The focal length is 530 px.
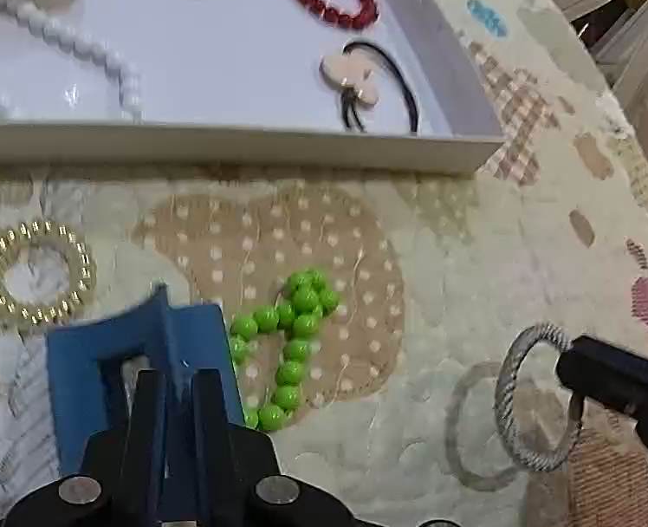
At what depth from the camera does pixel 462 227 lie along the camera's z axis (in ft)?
0.88

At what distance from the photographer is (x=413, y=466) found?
0.665ft

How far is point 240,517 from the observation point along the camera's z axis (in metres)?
0.07

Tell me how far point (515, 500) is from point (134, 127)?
0.741 ft

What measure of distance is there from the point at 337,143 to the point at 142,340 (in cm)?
12.2

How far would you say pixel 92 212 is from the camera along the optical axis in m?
0.18

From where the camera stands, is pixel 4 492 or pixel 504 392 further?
pixel 504 392

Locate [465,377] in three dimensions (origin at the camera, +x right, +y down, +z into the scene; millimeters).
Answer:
(66, 50, 231)

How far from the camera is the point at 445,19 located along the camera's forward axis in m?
0.30

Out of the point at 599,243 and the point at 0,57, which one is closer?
the point at 0,57

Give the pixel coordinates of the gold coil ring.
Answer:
(38,275)

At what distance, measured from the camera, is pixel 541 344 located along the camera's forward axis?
0.26 metres

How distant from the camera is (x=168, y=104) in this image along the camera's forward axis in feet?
0.72

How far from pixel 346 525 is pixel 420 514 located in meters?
0.14

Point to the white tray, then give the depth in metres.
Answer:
(129, 145), 0.184 metres

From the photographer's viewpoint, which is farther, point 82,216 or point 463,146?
point 463,146

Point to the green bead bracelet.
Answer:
(289, 340)

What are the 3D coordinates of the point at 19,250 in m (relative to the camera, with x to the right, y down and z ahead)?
(-0.106, -0.004, 0.166)

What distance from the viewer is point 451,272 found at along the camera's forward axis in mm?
253

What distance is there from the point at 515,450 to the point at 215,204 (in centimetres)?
16.4
